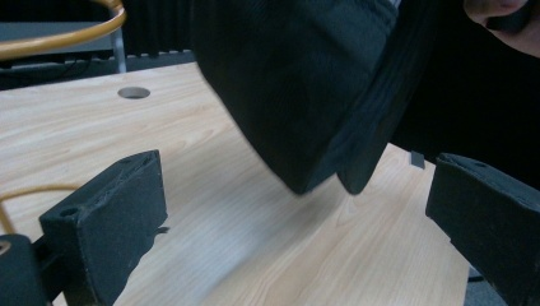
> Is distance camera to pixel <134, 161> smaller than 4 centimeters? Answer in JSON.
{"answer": false}
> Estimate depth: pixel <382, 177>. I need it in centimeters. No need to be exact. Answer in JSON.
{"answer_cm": 39}
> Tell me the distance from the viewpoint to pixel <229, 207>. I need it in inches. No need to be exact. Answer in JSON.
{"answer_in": 12}
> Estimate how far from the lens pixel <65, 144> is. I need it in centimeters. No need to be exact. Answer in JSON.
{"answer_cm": 33}
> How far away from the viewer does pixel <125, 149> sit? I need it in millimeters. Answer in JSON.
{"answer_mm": 341}
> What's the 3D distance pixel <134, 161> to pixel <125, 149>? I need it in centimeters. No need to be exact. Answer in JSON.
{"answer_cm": 30}
